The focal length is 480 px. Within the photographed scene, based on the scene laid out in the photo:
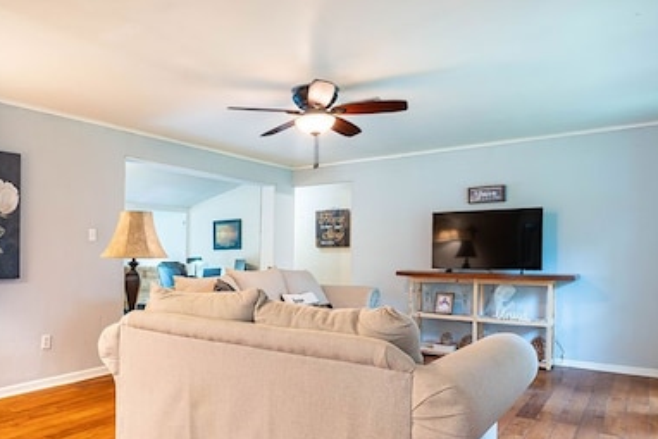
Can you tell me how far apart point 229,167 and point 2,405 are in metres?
3.46

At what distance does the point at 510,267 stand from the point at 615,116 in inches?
62.8

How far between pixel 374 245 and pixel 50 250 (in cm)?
376

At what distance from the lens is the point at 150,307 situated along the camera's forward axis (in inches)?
84.9

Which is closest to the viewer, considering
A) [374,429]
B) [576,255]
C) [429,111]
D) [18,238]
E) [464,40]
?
[374,429]

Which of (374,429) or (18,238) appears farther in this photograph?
(18,238)

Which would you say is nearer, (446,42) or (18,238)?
(446,42)

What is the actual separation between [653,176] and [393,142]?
234cm

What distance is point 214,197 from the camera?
8.71 m

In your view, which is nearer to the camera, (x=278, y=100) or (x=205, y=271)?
(x=278, y=100)

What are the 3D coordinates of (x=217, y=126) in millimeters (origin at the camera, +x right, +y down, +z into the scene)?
(-1060, -859, 4507)

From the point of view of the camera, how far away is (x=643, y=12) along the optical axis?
2.69 m

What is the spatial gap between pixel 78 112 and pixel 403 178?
12.1 feet

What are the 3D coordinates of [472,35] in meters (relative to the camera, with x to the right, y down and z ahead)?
(0.75, -0.98, 2.82)

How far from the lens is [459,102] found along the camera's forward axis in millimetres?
4042

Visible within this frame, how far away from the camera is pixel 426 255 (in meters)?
5.89

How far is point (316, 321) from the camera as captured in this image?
1752 millimetres

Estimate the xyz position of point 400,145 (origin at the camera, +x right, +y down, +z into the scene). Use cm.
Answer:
(75, -79, 557)

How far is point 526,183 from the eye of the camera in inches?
212

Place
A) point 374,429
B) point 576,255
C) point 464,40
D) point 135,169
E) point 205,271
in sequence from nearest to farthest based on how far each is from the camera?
point 374,429, point 464,40, point 576,255, point 135,169, point 205,271

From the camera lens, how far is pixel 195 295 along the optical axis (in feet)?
6.85

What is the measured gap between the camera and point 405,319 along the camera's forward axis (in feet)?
5.42

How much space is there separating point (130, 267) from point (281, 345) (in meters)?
2.75
